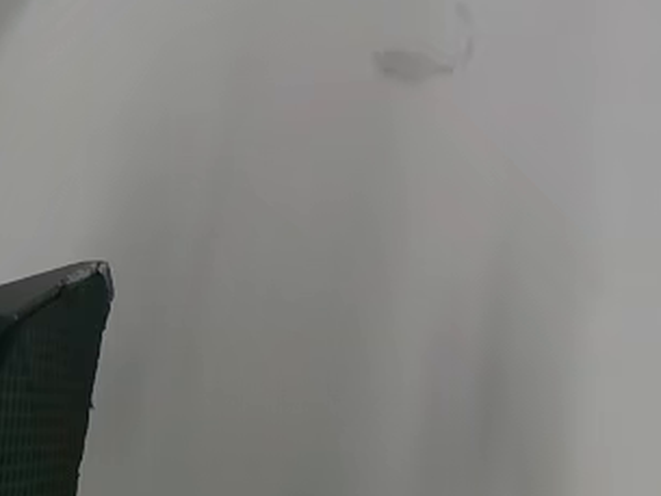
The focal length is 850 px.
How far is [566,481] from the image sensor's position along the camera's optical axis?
0.581 feet

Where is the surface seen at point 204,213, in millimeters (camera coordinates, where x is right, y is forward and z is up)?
(-27, 188, 8)

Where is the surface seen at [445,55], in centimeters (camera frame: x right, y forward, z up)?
(2.7, 19.7, 4.5)

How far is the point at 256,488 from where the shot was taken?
0.582ft

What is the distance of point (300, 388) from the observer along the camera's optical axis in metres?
0.18

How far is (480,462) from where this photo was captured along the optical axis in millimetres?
179

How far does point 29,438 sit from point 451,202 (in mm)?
129

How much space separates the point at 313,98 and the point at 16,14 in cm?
7.2

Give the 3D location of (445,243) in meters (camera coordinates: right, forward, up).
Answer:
(0.025, 0.188, 0.001)

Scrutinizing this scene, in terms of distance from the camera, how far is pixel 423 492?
17.7 cm

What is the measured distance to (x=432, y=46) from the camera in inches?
7.75

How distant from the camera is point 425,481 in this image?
0.584 ft

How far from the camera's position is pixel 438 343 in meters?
0.18

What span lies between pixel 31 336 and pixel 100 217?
4.45 inches

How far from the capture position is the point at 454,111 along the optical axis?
19.4 centimetres

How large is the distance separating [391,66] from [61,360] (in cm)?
12.9

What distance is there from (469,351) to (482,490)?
28 millimetres

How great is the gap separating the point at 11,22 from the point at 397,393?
12.1 centimetres
